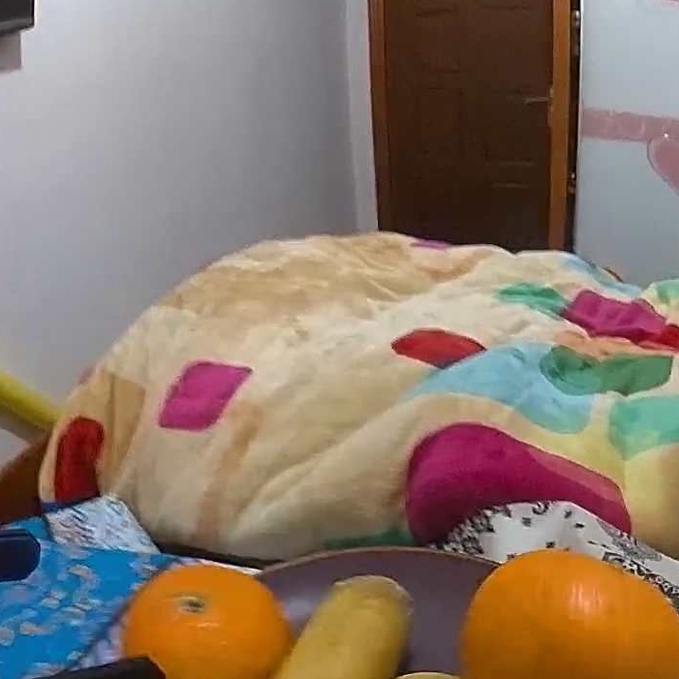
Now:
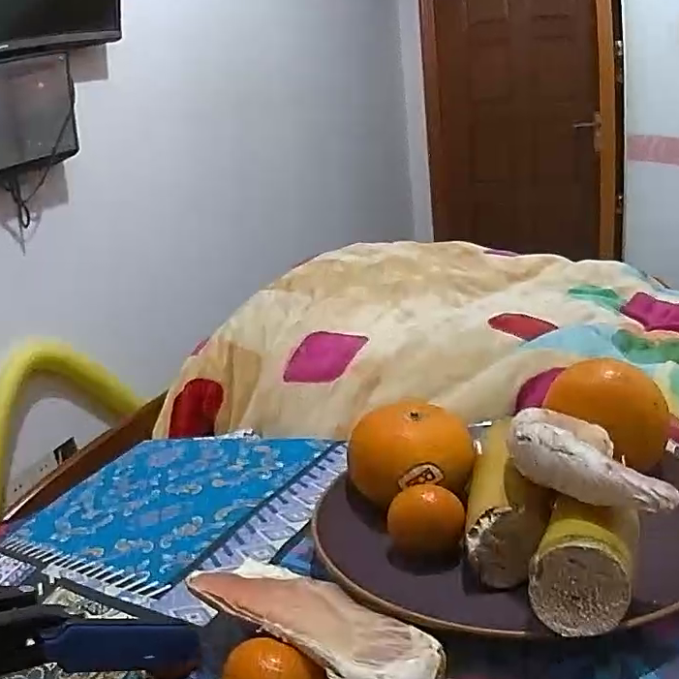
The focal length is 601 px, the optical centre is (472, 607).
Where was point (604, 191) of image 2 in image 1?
[556, 169]
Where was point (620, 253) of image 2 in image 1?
[570, 234]
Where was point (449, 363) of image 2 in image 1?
[336, 406]
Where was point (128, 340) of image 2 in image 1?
[43, 348]
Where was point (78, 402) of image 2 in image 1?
out of view
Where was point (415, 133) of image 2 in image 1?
[359, 109]
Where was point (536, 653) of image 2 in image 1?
out of view
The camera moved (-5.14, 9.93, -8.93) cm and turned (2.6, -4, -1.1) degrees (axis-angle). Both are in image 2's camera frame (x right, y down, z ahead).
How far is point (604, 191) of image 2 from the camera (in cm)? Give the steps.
Same point in image 1: (556, 169)
Lens distortion: too large to triangulate
Depth by eye ≈ 160.3 cm
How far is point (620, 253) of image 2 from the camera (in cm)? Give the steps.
Same point in image 1: (570, 234)
Lens distortion: too large to triangulate
Depth by eye ≈ 175.9 cm
